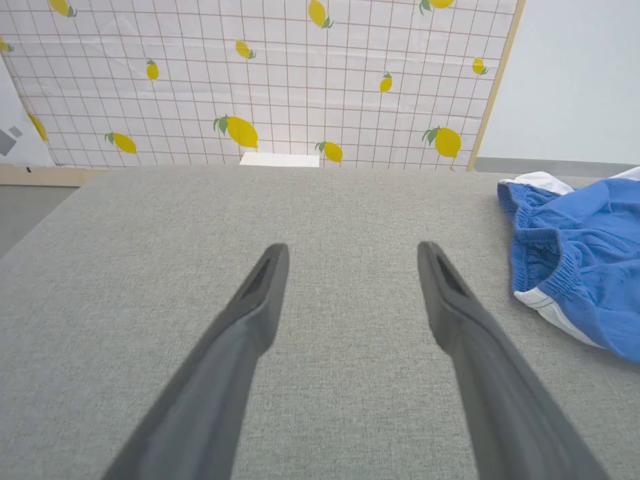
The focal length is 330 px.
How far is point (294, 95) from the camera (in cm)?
87.5
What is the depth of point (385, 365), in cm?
23.1
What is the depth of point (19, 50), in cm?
77.3
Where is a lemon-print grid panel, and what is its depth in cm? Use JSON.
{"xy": [261, 81], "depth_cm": 85.0}
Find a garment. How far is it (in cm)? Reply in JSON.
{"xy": [624, 270], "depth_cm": 28.0}
